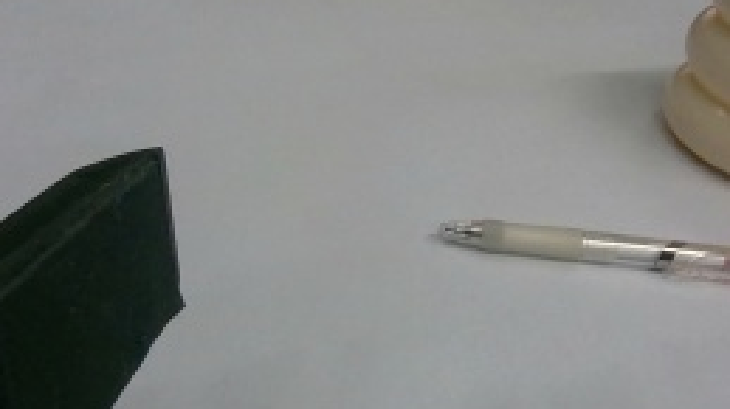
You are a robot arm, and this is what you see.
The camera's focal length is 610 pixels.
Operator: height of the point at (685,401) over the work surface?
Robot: 0.000 m
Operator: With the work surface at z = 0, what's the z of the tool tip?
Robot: 0.096 m
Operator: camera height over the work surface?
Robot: 0.164 m
